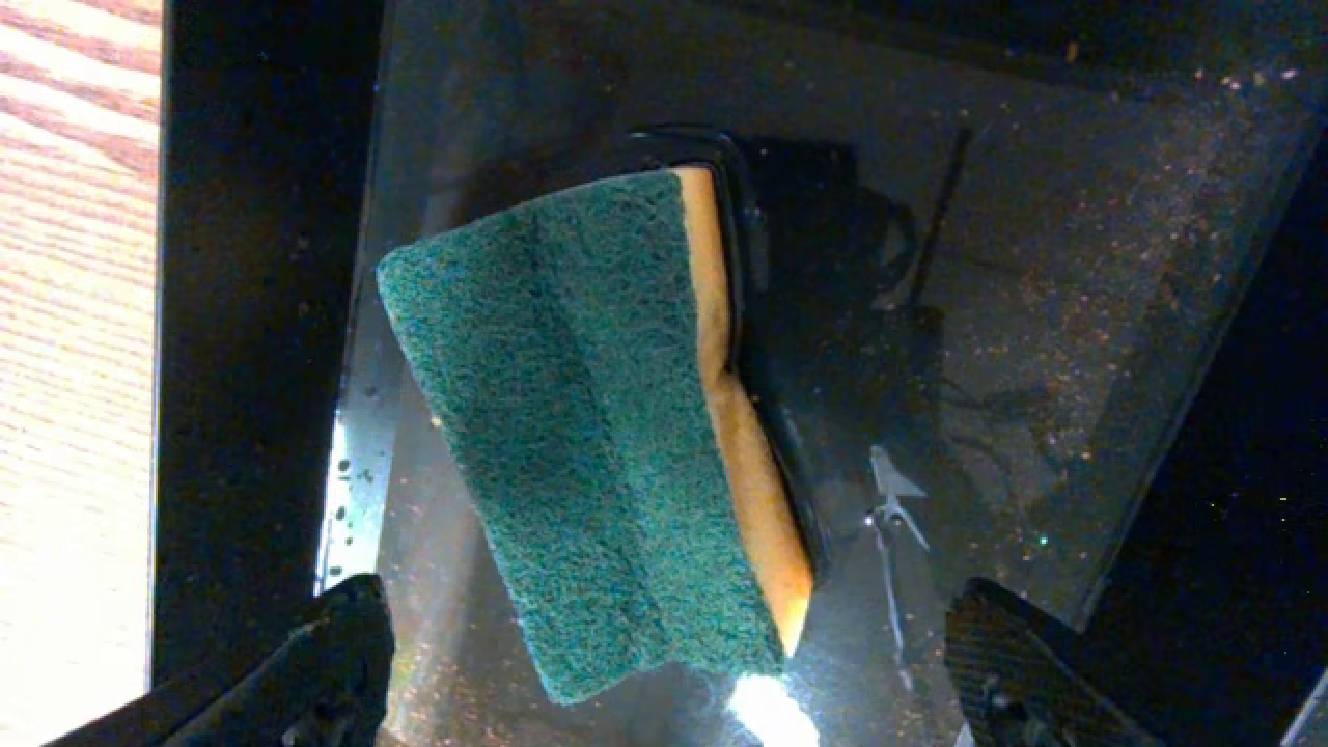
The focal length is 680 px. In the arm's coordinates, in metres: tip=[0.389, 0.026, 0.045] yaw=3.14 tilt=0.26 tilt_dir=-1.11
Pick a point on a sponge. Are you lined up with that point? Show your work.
Sponge: at (592, 438)
Going straight down, the gripper lands at: (677, 550)
Offset right in the picture ≈ -0.015 m
Offset up in the picture ≈ 0.019 m
Picture right, in the arm's axes = (cos(yaw), sin(yaw)) = (cos(3.14), sin(3.14)) = (-1.000, 0.002)
Picture up, in the arm's axes = (-sin(yaw), cos(yaw)) = (-0.002, -1.000)
Move = offset right × picture right + offset up × picture up = -0.015 × (-1.000, 0.002) + 0.019 × (-0.002, -1.000) = (0.015, -0.019) m
Goal = tip + move = (0.389, 0.026) + (0.015, -0.019) = (0.404, 0.007) m
Length of the move = √(0.015² + (-0.019)²) = 0.024 m
Lined up (within 0.02 m)? 0.024 ≥ 0.02, so no
